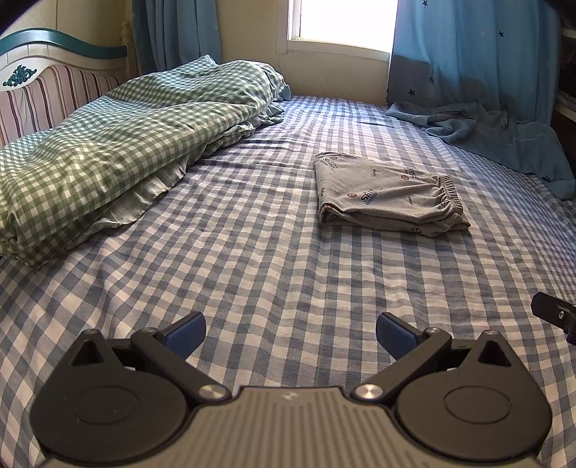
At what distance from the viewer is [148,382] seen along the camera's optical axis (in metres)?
0.06

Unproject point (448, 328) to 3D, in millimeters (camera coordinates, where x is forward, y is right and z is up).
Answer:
(273, 189, -94)

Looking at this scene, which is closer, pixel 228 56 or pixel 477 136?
pixel 477 136

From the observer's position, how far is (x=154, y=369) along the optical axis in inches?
2.80

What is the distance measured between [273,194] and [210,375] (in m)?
0.33

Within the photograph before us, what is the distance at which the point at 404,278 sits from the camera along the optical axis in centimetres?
32.9

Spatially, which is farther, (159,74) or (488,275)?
(159,74)

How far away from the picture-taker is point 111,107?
1.931ft

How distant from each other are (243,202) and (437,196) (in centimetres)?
35.4

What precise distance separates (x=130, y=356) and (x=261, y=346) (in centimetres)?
18.1

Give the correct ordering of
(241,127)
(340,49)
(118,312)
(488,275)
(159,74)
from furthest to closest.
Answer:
(340,49) > (159,74) > (241,127) > (488,275) > (118,312)

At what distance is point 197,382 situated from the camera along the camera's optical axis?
6.4 centimetres

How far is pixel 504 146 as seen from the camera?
79.6 cm

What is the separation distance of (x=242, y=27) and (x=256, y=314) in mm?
1315

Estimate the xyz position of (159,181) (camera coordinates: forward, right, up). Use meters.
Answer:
(0.448, -0.249, 0.130)

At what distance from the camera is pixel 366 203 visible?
0.42m

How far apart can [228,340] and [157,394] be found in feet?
0.70

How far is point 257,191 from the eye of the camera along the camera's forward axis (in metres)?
0.47

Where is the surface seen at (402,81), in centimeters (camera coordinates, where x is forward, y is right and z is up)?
(98.7, 52.0, 78.8)

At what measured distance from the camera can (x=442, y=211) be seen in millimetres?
384

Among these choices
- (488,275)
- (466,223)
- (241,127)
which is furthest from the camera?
(241,127)

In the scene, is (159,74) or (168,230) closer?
(168,230)

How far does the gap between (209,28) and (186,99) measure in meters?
0.68
